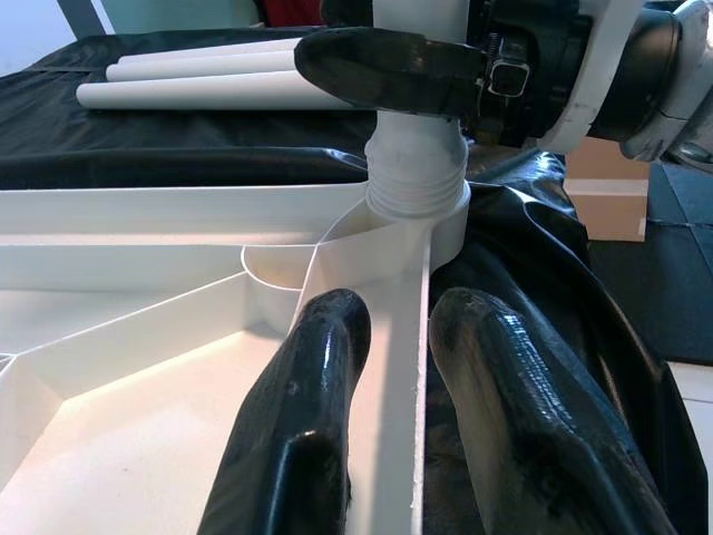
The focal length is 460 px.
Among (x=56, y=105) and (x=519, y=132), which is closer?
(x=519, y=132)

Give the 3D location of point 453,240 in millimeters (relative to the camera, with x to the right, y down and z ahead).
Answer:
(47, -15, 235)

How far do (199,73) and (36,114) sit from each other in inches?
7.21

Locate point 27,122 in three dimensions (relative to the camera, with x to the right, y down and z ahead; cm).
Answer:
(-33.2, -14.6, 44.2)

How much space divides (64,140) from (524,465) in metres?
0.469

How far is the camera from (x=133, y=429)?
0.182m

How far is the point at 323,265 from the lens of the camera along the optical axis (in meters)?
0.217

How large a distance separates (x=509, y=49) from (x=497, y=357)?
0.120 meters

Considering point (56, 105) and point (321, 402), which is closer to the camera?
point (321, 402)

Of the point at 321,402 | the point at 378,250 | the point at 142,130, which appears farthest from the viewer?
the point at 142,130

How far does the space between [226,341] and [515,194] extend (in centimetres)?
16.8

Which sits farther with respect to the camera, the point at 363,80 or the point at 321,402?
the point at 363,80

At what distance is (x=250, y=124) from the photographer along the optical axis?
394mm

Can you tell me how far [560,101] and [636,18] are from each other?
3.2 cm

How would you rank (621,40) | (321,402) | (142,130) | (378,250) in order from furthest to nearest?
1. (142,130)
2. (378,250)
3. (621,40)
4. (321,402)

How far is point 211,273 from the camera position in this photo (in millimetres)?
232

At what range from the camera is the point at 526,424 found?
0.199ft

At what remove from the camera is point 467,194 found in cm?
23.2

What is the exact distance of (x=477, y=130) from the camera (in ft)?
0.580

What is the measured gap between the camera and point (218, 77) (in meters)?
0.409

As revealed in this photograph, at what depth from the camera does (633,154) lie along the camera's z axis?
0.178 metres

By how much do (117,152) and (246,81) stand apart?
12.8 centimetres

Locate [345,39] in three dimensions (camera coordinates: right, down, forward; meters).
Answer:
(-0.006, -0.080, 0.157)
